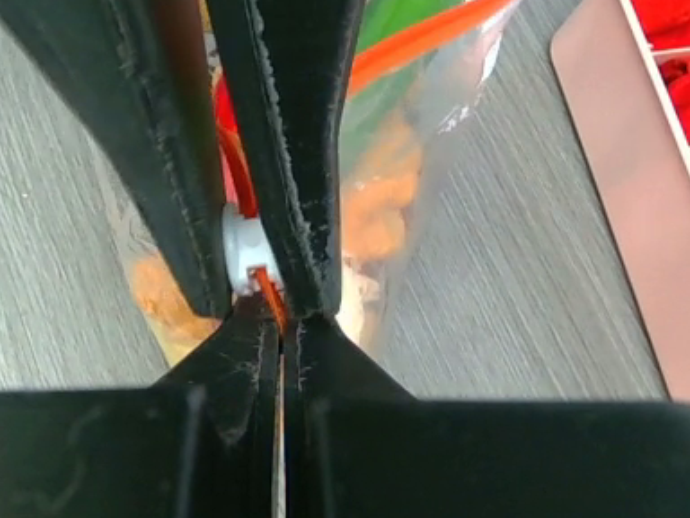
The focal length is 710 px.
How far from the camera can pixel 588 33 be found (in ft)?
1.320

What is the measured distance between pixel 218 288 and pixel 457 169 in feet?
1.047

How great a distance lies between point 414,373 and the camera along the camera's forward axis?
374 mm

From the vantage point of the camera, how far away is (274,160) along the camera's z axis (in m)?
0.088

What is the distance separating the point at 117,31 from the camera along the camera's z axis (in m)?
0.072

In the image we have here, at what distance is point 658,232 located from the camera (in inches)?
15.15

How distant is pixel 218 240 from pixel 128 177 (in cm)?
2.0

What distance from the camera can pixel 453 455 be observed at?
0.034 meters

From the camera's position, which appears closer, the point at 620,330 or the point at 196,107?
the point at 196,107

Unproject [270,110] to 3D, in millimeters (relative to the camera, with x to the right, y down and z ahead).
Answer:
(-9, -18, 82)

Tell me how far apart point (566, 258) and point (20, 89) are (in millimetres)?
317

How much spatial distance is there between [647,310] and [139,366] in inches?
10.99

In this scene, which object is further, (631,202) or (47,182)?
(631,202)

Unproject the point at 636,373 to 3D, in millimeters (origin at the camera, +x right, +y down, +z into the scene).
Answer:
(163, 63, 411)

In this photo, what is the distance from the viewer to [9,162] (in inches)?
13.46

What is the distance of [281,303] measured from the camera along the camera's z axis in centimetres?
11.8

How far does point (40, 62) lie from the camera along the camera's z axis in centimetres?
7.3

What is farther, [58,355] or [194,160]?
[58,355]

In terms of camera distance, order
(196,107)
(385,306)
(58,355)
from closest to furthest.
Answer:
(196,107), (58,355), (385,306)

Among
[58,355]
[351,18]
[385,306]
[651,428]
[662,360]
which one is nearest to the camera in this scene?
[651,428]

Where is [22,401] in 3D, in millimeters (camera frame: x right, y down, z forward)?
(-16, 7, 35)

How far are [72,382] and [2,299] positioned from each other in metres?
0.052
